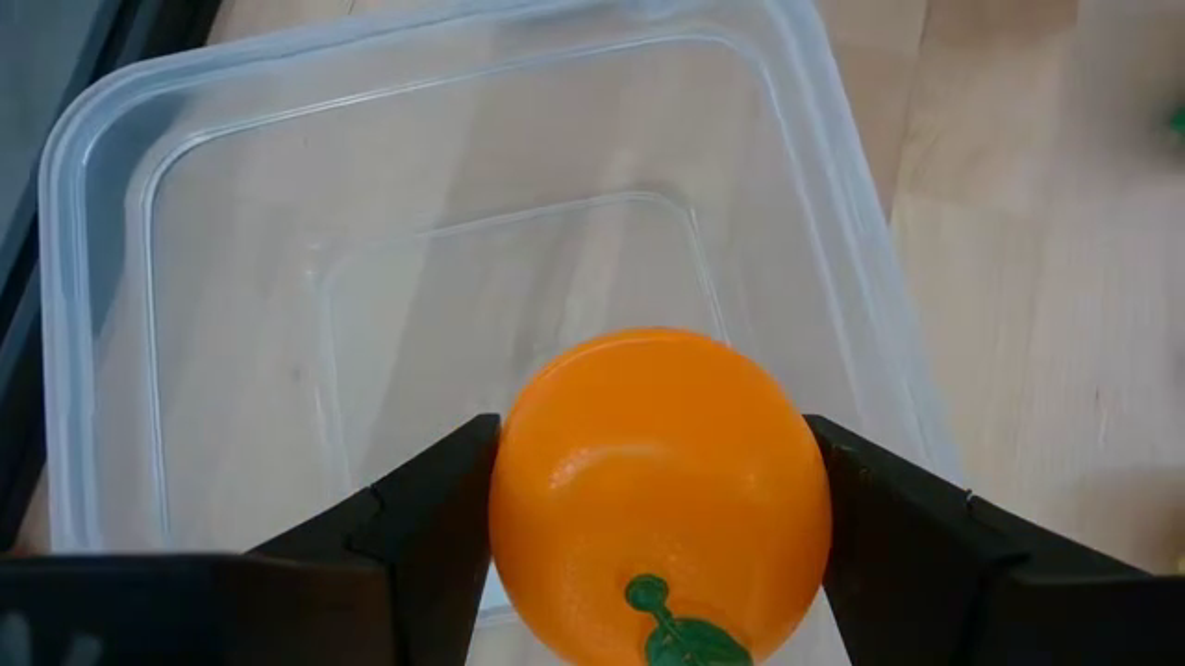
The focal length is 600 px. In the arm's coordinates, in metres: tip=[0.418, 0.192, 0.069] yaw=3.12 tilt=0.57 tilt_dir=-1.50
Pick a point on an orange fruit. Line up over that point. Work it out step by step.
Orange fruit: at (660, 498)
Going straight down, the gripper lands at: (653, 443)
Offset right in the image: about -0.001 m
Offset up in the image: about -0.009 m
Image right, in the arm's axes = (cos(yaw), sin(yaw)) = (cos(3.12), sin(3.12)) = (-1.000, 0.022)
Image up, in the arm's axes = (-sin(yaw), cos(yaw)) = (-0.022, -1.000)
Move = offset right * image right + offset up * image up = -0.001 * (-1.000, 0.022) + (-0.009) * (-0.022, -1.000) = (0.001, 0.009) m
Target = tip + move = (0.418, 0.192) + (0.001, 0.009) = (0.419, 0.201) m
Length of the move = sqrt(0.001^2 + 0.009^2) = 0.009 m
Already lined up (within 0.02 m)? 0.009 < 0.02, so yes
